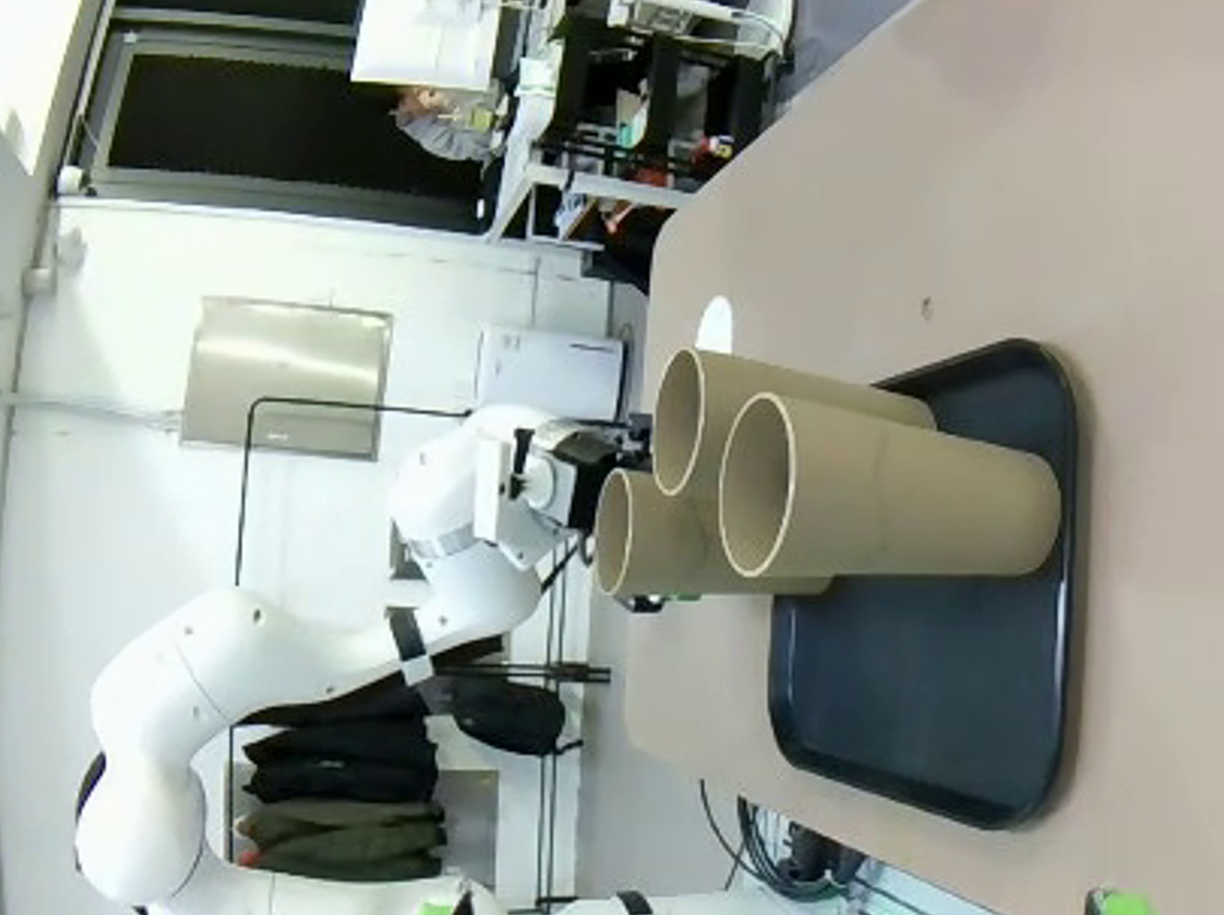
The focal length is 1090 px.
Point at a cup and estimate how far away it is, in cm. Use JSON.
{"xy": [832, 493], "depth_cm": 47.9}
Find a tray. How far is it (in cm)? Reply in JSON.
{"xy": [920, 690], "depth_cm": 65.8}
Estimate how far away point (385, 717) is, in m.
3.98
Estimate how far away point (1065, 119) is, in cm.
54.3
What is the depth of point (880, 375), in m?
0.73
